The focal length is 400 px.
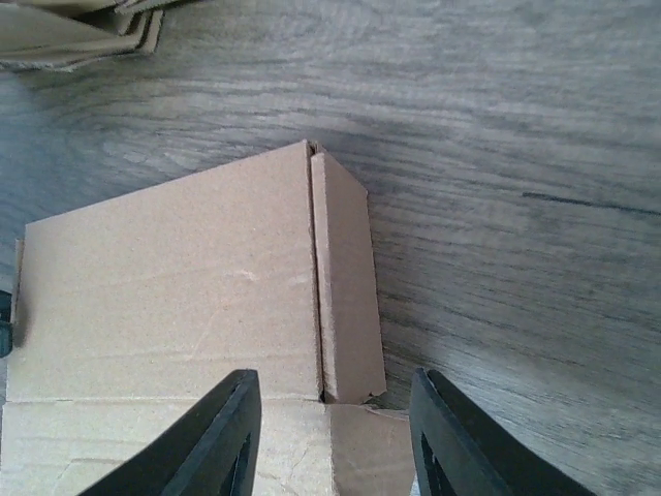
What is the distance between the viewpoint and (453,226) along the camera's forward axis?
0.170 m

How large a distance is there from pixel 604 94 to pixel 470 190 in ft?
0.198

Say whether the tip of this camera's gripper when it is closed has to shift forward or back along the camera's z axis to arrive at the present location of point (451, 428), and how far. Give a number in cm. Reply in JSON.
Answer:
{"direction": "back", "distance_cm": 2.5}

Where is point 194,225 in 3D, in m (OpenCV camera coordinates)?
(-0.054, -0.009, 0.162)

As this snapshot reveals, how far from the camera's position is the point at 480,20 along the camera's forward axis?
7.00 inches

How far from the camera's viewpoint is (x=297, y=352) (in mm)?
131

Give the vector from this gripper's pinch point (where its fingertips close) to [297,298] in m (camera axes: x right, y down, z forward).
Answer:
(-0.012, -0.018, 0.040)

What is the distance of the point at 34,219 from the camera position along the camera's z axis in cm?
30.0

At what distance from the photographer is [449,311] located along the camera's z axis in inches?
6.54

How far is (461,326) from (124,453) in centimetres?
14.3

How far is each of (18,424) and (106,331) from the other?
2.76 inches

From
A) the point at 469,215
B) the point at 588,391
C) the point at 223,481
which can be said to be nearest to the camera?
the point at 223,481

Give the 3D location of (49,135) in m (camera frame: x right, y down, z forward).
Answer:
(-0.216, -0.087, 0.308)

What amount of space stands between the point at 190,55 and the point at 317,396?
228 mm

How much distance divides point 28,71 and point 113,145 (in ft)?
0.467

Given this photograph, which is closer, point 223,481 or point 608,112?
point 223,481

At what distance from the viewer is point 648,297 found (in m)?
0.139

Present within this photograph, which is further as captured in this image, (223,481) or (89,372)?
(89,372)

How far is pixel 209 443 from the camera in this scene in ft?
0.206

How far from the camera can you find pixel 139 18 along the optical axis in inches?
10.39

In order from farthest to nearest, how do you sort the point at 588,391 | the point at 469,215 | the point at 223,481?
the point at 469,215
the point at 588,391
the point at 223,481

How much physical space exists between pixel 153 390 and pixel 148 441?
1.9 centimetres

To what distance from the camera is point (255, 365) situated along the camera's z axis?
0.137 meters

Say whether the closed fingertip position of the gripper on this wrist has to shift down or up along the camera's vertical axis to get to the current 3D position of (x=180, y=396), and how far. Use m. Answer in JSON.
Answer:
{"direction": "down", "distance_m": 0.021}

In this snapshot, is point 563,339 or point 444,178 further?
point 444,178

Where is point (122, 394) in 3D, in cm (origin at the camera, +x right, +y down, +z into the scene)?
(-8.4, 6.0, 16.3)

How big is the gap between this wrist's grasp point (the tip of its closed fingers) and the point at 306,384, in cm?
3.5
